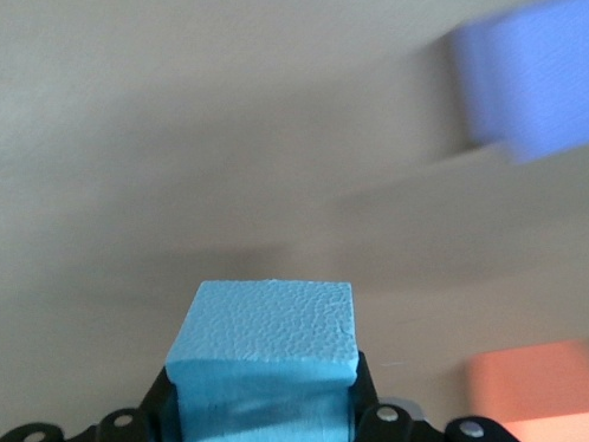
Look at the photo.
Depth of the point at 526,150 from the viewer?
About 191 millimetres.
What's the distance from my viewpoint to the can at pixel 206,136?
No can in this image.
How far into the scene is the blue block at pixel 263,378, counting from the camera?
About 133 millimetres.
